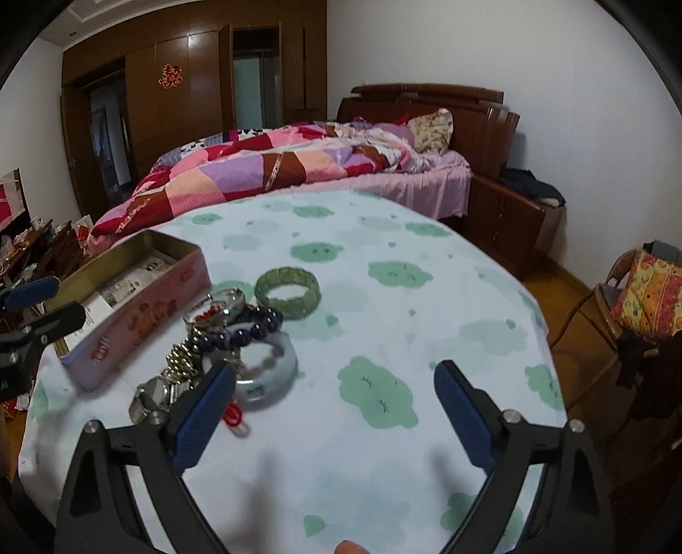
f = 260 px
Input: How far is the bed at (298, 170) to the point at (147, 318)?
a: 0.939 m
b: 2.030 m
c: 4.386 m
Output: a
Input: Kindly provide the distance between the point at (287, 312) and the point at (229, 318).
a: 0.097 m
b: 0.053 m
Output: b
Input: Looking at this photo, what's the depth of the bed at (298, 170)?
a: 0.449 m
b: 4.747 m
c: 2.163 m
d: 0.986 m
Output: d
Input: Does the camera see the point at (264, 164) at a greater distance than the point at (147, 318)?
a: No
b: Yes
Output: b
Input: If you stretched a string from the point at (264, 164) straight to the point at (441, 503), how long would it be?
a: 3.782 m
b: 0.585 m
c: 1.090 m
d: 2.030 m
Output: c
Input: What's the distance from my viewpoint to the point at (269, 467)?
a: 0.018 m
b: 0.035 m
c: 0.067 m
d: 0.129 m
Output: d
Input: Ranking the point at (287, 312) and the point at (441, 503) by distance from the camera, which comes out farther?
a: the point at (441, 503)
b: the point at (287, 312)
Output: b
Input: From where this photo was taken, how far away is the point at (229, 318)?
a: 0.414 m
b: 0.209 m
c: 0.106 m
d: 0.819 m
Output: b
